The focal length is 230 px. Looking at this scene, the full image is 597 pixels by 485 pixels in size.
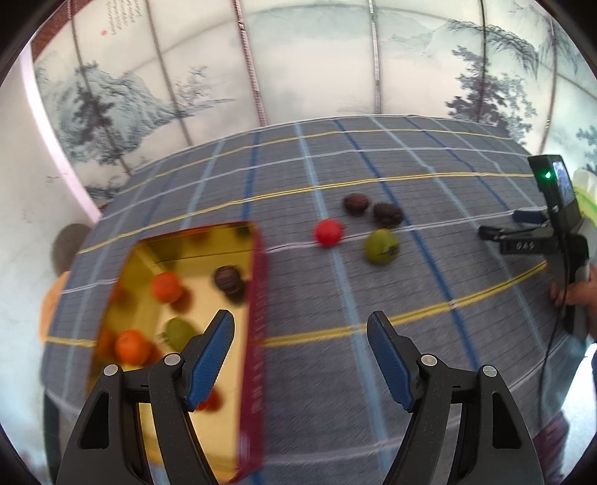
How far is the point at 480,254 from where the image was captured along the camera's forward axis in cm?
21.7

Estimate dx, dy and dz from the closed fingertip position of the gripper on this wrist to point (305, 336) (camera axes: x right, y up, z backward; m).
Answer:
(0.006, -0.040, -0.065)

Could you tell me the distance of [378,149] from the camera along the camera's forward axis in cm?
40.0

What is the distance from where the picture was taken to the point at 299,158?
16.00 inches

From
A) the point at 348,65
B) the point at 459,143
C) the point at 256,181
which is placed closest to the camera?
the point at 256,181

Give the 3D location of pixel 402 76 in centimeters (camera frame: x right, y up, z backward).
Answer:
(42.4, 72.3, -66.2)

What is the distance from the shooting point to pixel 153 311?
0.231 m

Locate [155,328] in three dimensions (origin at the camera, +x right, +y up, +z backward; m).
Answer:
(-0.166, -0.087, -0.216)

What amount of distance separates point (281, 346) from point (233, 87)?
0.987 m

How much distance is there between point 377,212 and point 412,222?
0.054 m

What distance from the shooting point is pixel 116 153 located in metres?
0.973

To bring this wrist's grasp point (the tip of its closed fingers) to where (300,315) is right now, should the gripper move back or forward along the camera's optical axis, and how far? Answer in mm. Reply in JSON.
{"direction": "forward", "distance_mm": 79}

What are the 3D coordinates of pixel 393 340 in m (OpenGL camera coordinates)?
(0.039, -0.036, -0.084)

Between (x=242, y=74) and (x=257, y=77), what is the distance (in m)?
0.071

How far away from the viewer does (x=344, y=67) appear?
67.0cm

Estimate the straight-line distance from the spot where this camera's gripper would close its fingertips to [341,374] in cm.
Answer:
8.4

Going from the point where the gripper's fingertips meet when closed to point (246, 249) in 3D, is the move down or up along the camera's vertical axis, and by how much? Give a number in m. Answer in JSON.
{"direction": "up", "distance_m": 0.038}

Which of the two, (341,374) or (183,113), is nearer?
(341,374)

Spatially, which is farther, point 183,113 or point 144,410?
point 183,113

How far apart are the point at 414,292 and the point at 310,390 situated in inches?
5.28

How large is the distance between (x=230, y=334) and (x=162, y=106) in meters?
1.286

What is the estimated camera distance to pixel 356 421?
5.52 inches

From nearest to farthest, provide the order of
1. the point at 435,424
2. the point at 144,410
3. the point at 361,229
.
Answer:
the point at 435,424 → the point at 144,410 → the point at 361,229

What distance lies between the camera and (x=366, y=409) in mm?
145

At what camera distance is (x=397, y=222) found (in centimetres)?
24.9

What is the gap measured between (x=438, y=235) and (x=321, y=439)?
0.253 m

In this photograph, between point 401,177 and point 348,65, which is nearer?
point 401,177
